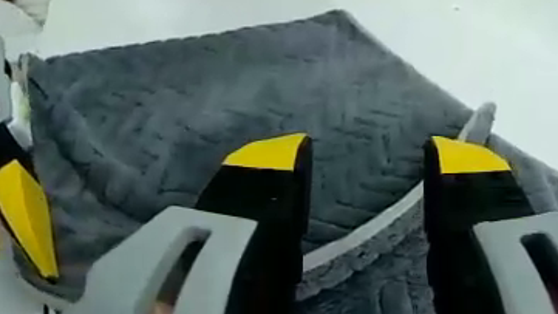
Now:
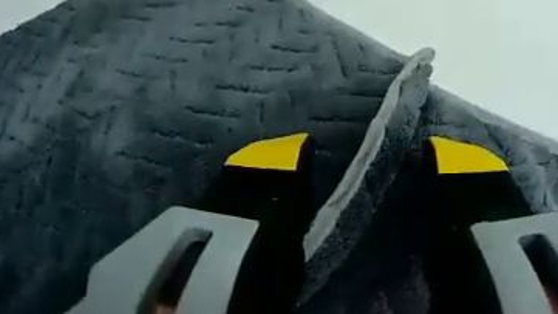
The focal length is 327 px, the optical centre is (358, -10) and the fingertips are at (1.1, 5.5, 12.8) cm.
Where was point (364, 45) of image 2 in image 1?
[446, 100]
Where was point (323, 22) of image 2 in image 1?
[421, 83]
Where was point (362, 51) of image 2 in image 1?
[448, 103]
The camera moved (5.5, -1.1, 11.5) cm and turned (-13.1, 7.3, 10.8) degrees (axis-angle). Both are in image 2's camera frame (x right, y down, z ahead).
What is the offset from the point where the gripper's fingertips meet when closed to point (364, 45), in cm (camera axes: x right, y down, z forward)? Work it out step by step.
Same point in image 1: (446, 100)
Lens distortion: too large to triangulate
Estimated depth ≈ 18.2 cm
Right of the camera = (x − centre x) × depth ÷ focal length = (364 − 358) × 18.2 ÷ 327 = 0.3 cm
Down from the camera = (y − centre y) × depth ÷ focal length = (45 − (-10)) × 18.2 ÷ 327 = 3.1 cm
Offset = (right, down, depth) − fingertips = (0.3, 3.1, 18.2) − (1.1, 5.5, 12.8) = (-0.8, -2.4, 5.4) cm
Between the fingers? no
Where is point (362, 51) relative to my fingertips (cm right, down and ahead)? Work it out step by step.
Same point in image 1: (448, 103)
Lens distortion: too large to triangulate
Estimated depth ≈ 17.7 cm
Right of the camera = (x − centre x) × depth ÷ focal length = (362 − 358) × 17.7 ÷ 327 = 0.2 cm
Down from the camera = (y − centre y) × depth ÷ focal length = (51 − (-10)) × 17.7 ÷ 327 = 3.3 cm
Offset = (right, down, depth) − fingertips = (0.2, 3.3, 17.7) − (1.1, 5.5, 12.8) = (-0.9, -2.2, 4.9) cm
Between the fingers? no
